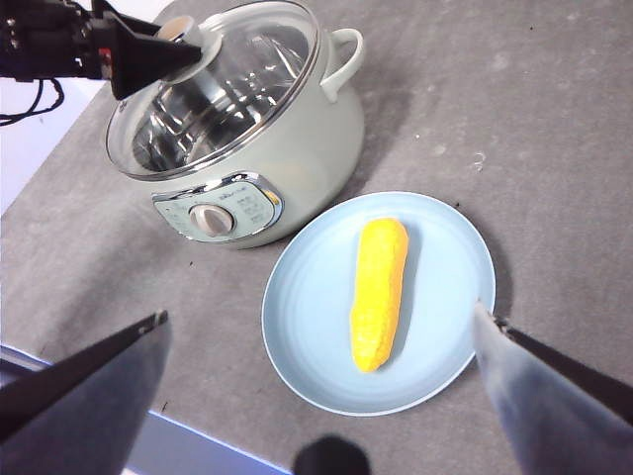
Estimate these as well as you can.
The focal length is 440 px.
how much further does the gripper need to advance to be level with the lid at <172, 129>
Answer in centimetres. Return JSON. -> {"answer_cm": 39.9}
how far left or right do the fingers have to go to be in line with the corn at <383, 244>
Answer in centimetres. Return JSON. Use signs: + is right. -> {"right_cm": 4.9}
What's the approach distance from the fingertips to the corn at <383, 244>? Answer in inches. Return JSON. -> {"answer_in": 8.8}
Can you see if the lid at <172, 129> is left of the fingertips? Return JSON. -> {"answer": true}
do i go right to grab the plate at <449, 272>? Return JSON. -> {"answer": true}
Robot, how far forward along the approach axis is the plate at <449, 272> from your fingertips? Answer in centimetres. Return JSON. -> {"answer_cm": 21.5}
